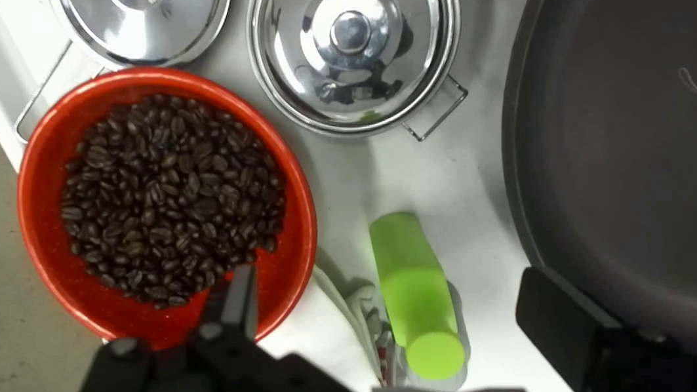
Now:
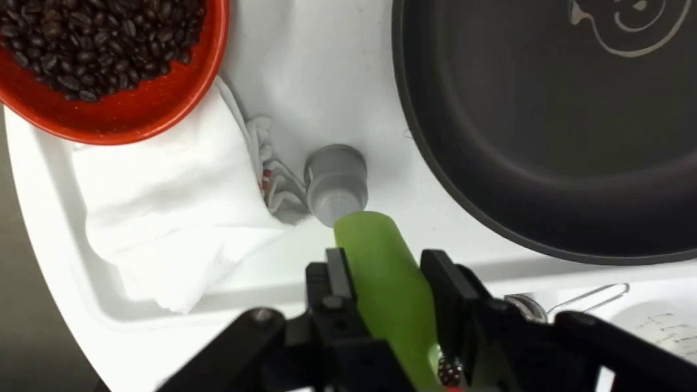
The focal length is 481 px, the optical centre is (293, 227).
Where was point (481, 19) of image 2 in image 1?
[604, 142]
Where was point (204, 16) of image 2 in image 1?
[284, 204]
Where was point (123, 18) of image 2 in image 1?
[202, 222]
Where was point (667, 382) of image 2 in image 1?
on the gripper
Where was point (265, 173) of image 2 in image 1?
[381, 355]
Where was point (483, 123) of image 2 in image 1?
[630, 251]
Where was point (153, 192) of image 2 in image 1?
hidden
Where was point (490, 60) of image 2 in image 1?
[624, 182]
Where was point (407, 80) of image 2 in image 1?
[539, 247]
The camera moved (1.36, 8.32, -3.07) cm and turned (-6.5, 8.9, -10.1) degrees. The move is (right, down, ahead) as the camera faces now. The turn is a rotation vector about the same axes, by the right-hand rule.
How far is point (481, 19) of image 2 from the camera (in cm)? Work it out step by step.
Match in image 1: (604, 142)
Lens distortion: small
Corrected for the turn = (604, 142) rotated by (6.5, -8.9, 10.1) degrees = (526, 141)
Shift in y = 141 - 19 = 122 px
Pixels from centre = 141 - 227 = -86 px
Depth = (focal length * move down - pixels from centre * move ahead) / shift = (481 * 8.32 - (-86) * (-3.07)) / 122 = (4001.92 - 264.02) / 122 = 3737.9 / 122 = 30.6 cm
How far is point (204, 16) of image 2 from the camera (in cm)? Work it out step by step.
Match in image 1: (284, 204)
Lens distortion: small
Corrected for the turn = (284, 204) rotated by (6.5, -8.9, 10.1) degrees = (217, 140)
Shift in y = 140 - 16 = 124 px
Pixels from centre = 140 - 227 = -87 px
Depth = (focal length * move down - pixels from centre * move ahead) / shift = (481 * 8.32 - (-87) * (-3.07)) / 124 = (4001.92 - 267.09) / 124 = 3734.83 / 124 = 30.1 cm
